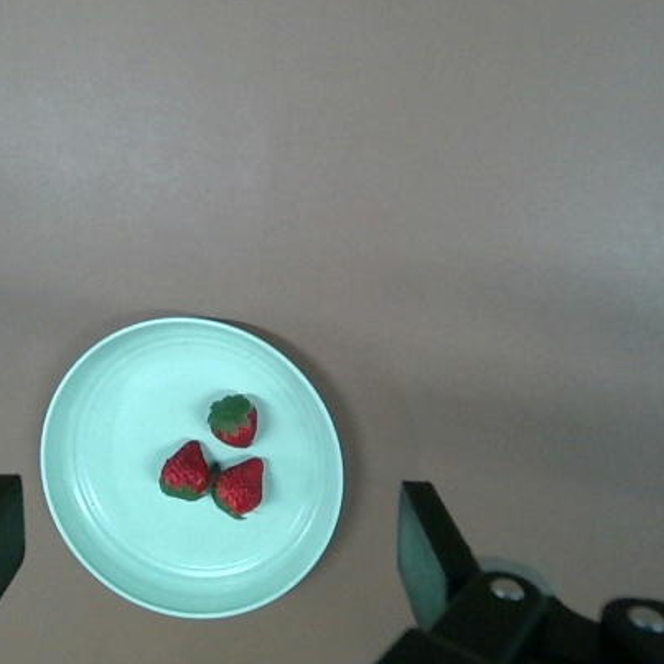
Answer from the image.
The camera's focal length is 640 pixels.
Is this statement false or true: the pale mint-green plate at (135, 399) is smaller than the red strawberry at (234, 416) in real life?
false
Which side edge of the image is the pale mint-green plate at (135, 399) not close to, left or right?
right
